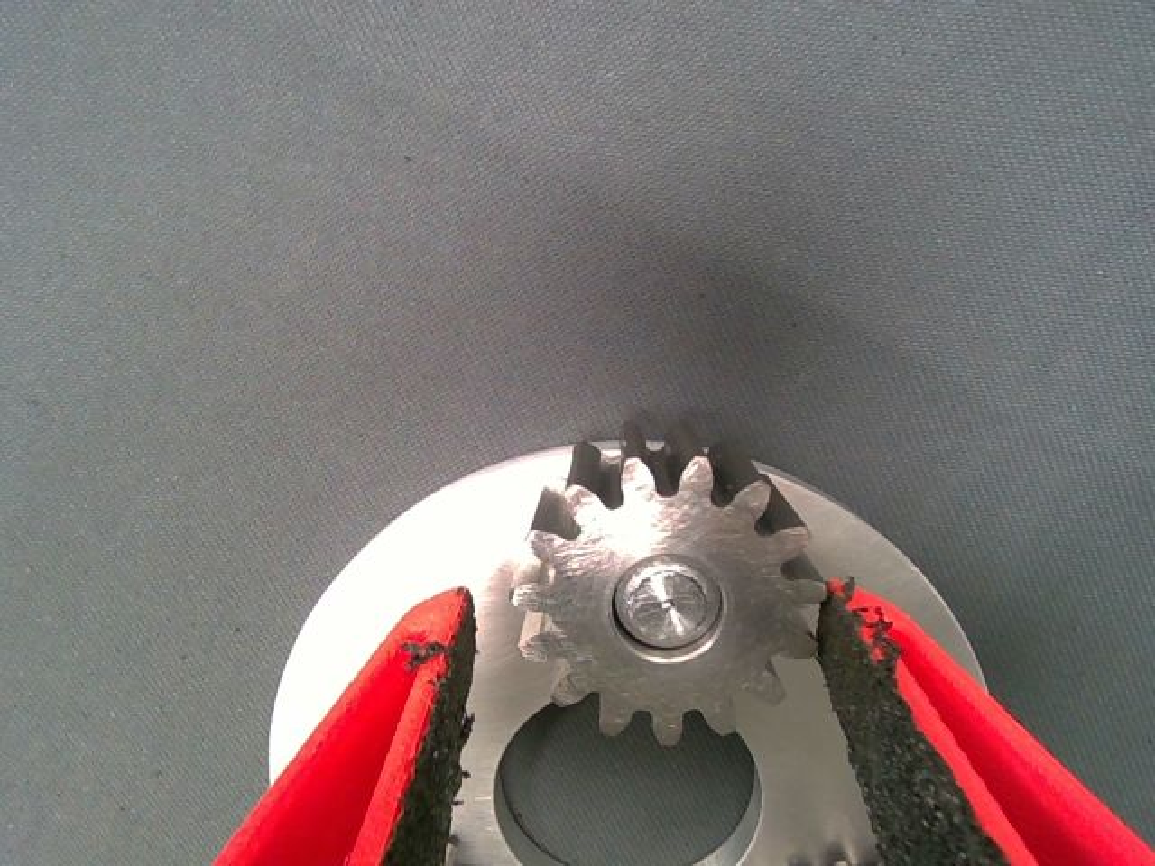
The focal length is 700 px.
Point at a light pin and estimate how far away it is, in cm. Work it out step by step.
Position in the image: (665, 605)
Edges: (621, 577), (710, 633)
Size in pixels = √((710 − 621)² + (633 − 577)²) = 105 px
Actual size ≈ 1.4 cm
Distance from the camera = focal length × actual size / size in pixels = 700 × 1.4 / 105 = 9.3 cm
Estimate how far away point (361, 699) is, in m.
0.072
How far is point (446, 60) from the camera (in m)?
0.112
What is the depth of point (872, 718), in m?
0.078
